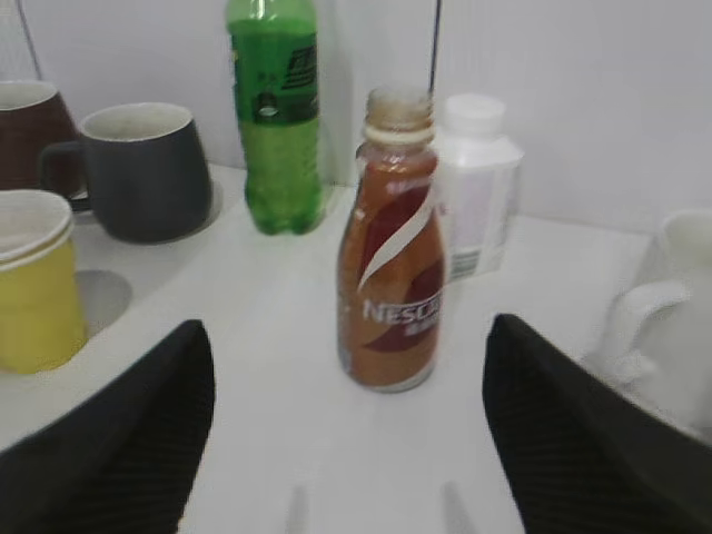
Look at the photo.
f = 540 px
Question: The black cup near 149,186 on the left side of the tool?
[A] Yes [B] No
Answer: A

Question: How far off is the black cup near 149,186 from whoever took this picture?
[A] 19.2 centimetres [B] 42.2 centimetres
Answer: B

